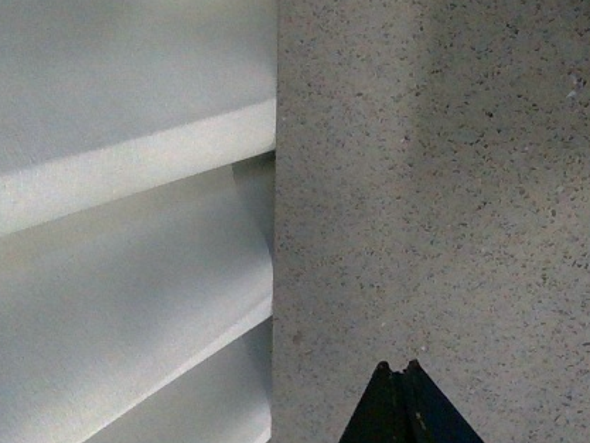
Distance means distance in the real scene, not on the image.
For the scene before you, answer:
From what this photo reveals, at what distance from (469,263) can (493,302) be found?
0.03 metres

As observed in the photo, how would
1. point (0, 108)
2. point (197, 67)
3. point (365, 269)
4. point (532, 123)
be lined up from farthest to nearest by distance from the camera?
point (365, 269) → point (197, 67) → point (532, 123) → point (0, 108)

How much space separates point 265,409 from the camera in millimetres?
496

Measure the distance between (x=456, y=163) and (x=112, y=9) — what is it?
201 mm

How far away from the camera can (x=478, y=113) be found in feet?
0.98

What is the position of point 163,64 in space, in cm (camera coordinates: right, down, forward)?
(-7.0, -8.4, 31.6)

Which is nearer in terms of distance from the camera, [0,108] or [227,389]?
[0,108]

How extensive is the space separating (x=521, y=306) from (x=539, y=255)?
0.03m

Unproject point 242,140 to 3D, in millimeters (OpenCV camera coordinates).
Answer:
(-33, -51, 370)

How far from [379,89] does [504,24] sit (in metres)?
0.08

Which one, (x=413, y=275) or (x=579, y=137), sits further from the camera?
(x=413, y=275)

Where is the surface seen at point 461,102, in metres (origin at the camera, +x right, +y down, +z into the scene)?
(0.090, -0.064, 0.303)

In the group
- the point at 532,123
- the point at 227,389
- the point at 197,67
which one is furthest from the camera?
the point at 227,389

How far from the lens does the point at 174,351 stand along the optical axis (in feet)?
1.21

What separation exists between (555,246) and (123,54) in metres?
0.25

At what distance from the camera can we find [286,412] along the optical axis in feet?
1.58

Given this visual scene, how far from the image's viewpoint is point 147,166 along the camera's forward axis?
1.019 feet

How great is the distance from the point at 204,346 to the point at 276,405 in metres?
0.13

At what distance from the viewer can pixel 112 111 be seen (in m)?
0.29

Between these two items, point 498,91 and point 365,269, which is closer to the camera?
point 498,91

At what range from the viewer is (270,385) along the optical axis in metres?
0.49

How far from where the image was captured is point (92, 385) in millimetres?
322

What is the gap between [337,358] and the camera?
0.42 metres
